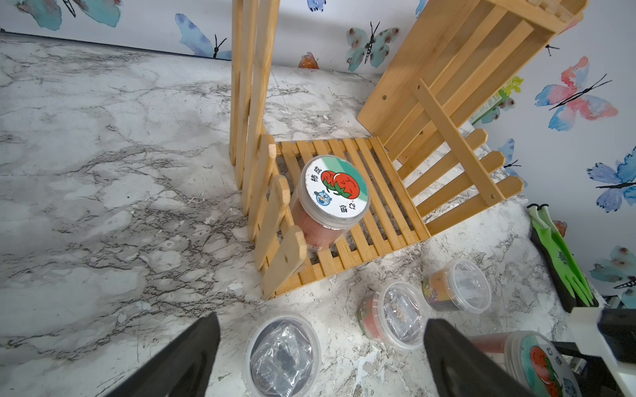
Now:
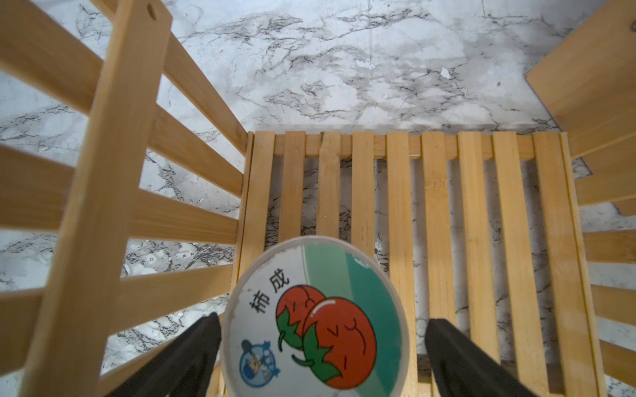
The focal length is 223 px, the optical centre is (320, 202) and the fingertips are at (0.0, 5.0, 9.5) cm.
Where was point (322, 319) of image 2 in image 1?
[337, 179]
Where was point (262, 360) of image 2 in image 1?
[324, 196]
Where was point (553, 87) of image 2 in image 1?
[368, 120]
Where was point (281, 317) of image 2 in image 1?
[324, 181]
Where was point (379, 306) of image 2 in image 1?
[354, 173]
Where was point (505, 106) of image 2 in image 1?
[354, 130]
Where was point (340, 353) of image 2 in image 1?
[348, 188]
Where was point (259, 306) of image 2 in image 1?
[314, 179]
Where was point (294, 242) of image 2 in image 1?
[316, 157]
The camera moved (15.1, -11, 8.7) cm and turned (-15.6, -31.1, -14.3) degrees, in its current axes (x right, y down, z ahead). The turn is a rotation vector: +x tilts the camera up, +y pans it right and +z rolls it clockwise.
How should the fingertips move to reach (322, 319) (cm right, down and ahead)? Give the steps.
Same point in image 1: (337, 179)
Lens distortion: small
With the camera's turn undone = (337, 179) rotated by (15.6, 31.1, 14.3) degrees = (503, 125)
Shift in y = 125 - 319 = -194 px
Pixels from centre = 125 - 202 = -77 px
Depth = (focal length * move down - pixels from centre * move ahead) / shift = (223 * (-11) - (-77) * 8.7) / (-194) = (-2453 - (-669.9)) / (-194) = -1783.1 / (-194) = 9.2 cm
Right of the camera ~ 0.0 cm
Down from the camera ~ 4.5 cm
From the fingertips = (right, down, depth) - fingertips = (0.0, 4.5, 9.2) - (0.0, 5.0, 9.5) = (0.0, -0.5, -0.3) cm
If I closed now, would that point be between the fingertips? yes
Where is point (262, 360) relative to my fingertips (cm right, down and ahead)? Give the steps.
Same point in image 1: (324, 196)
Lens distortion: small
With the camera's turn undone = (324, 196) rotated by (15.6, 31.1, 14.3) degrees = (474, 145)
Shift in y = 145 - 360 = -215 px
Pixels from centre = 145 - 202 = -57 px
Depth = (focal length * move down - pixels from centre * move ahead) / shift = (223 * (-11) - (-57) * 8.7) / (-215) = (-2453 - (-495.9)) / (-215) = -1957.1 / (-215) = 9.1 cm
Right of the camera ~ -2.4 cm
Down from the camera ~ 6.0 cm
From the fingertips = (right, down, depth) - fingertips = (-2.4, 6.0, 9.1) - (0.0, 5.0, 9.5) = (-2.4, 1.0, -0.4) cm
If I closed now, would that point be between the fingertips? maybe
